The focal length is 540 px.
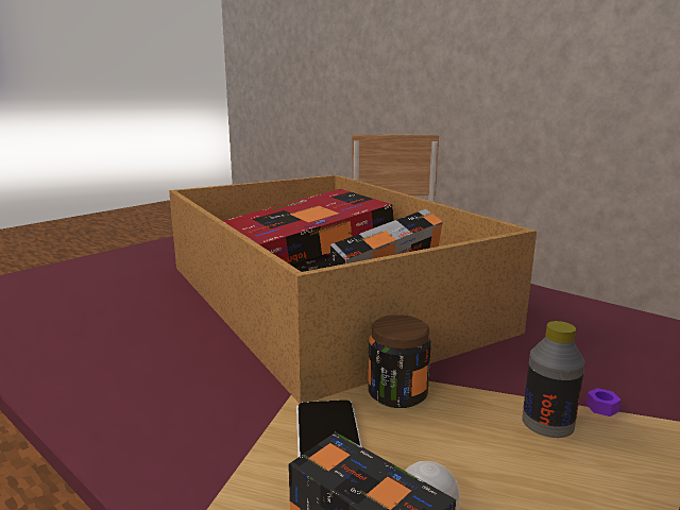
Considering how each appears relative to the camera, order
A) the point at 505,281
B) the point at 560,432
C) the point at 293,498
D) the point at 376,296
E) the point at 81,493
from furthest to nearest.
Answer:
the point at 505,281 > the point at 376,296 > the point at 560,432 > the point at 81,493 > the point at 293,498

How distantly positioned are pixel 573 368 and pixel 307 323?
300mm

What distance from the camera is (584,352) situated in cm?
80.2

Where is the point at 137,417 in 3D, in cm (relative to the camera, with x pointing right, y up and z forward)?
(-24.2, -19.4, 64.4)

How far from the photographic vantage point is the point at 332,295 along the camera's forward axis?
649 millimetres

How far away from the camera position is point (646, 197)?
253.0cm

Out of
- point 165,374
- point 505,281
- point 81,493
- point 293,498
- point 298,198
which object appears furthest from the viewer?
point 298,198

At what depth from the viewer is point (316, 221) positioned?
3.323 feet

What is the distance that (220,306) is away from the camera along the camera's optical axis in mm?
911

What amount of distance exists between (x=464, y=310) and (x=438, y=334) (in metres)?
0.05

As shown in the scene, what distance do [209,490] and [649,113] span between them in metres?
2.61

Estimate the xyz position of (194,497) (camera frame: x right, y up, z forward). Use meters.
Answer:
(-0.140, -0.234, 0.519)

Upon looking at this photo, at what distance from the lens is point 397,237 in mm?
730

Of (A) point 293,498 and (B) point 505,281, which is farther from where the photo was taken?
(B) point 505,281

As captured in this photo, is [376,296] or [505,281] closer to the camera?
[376,296]

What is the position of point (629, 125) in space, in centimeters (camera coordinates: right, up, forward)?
(135.8, 60.5, 252.3)

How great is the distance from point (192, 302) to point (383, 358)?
0.47 metres

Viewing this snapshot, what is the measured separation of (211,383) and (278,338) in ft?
0.37

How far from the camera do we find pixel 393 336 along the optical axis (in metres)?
0.64

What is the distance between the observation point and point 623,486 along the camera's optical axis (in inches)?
21.04

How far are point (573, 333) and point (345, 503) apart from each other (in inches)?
12.57

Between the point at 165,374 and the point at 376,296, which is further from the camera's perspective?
the point at 165,374

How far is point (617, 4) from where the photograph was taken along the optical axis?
245.8cm
